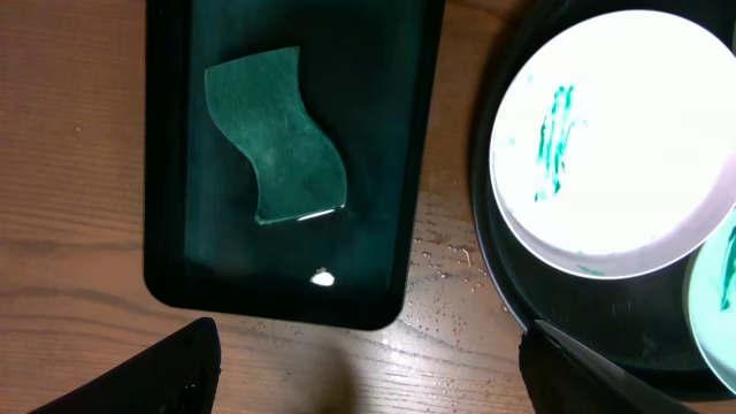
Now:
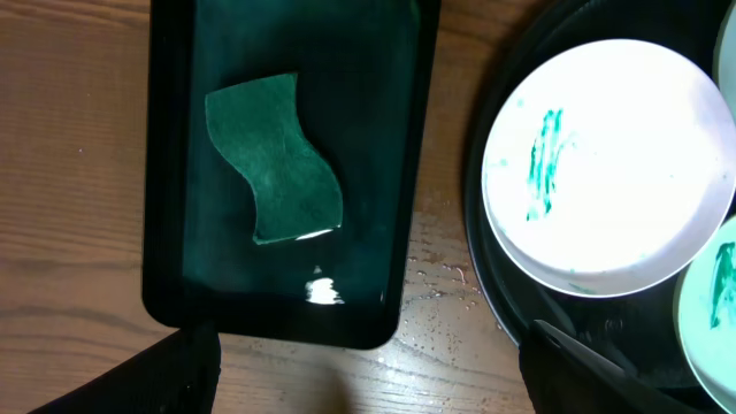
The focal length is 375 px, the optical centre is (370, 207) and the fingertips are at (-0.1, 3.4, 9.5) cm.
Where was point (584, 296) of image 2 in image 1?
[593, 277]
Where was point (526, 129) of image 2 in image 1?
[535, 106]
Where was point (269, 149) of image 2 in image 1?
[271, 126]
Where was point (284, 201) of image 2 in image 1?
[287, 180]
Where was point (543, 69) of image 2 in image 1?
[555, 42]
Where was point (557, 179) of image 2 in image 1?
[566, 158]
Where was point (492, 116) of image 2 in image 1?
[501, 92]
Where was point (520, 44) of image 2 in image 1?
[531, 16]
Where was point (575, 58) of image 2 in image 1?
[589, 30]
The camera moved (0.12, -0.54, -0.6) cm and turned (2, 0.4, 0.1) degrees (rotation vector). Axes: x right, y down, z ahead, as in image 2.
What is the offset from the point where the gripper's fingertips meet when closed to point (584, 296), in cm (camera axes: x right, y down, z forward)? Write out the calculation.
Match in image 1: (593, 277)
Lens distortion: small
Corrected for the turn = (593, 277) rotated by (-2, -0.4, -0.1) degrees = (591, 290)
Parallax in x = 591 - 584 = 7 px, too small to triangulate
Estimated depth ~ 28.9 cm
Right of the camera ~ 16.7 cm
Down from the camera ~ 6.9 cm
From the fingertips = (right, down, depth) - fingertips = (16.7, 6.9, 28.9) - (-0.1, 3.4, 9.5) = (16.8, 3.5, 19.4) cm
If I closed now, would that point be between the fingertips? no
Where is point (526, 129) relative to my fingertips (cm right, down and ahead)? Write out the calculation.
Match in image 1: (535, 106)
Lens distortion: small
Corrected for the turn = (535, 106) rotated by (-2, -0.4, -0.1) degrees = (530, 120)
Parallax in y = 120 - 129 = -9 px, too small to triangulate
Estimated depth ~ 28.2 cm
Right of the camera ~ 11.8 cm
Down from the camera ~ -6.0 cm
From the fingertips = (right, down, depth) - fingertips = (11.8, -6.0, 28.2) - (-0.1, 3.4, 9.5) = (11.9, -9.4, 18.7) cm
If I closed now, would that point be between the fingertips? no
